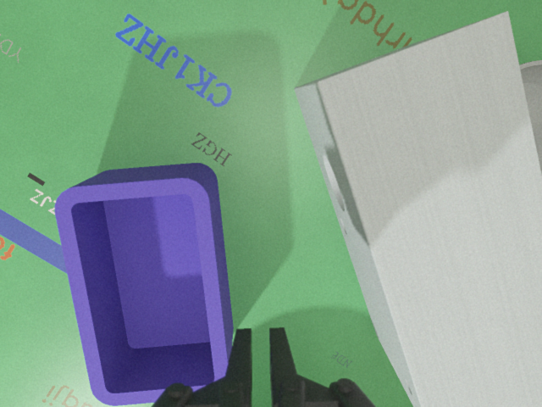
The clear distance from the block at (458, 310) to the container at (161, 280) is 0.056 meters.
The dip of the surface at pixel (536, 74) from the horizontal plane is 49°.
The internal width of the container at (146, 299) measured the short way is 0.055 meters.
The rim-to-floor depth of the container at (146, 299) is 0.040 meters.
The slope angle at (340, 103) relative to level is 0°.
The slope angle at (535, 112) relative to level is 0°.
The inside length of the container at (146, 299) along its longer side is 0.099 meters.
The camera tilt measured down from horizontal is 76°.
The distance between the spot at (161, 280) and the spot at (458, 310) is 0.156 meters.
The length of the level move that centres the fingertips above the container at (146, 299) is 0.054 meters.
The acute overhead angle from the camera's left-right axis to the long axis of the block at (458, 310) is 70°.
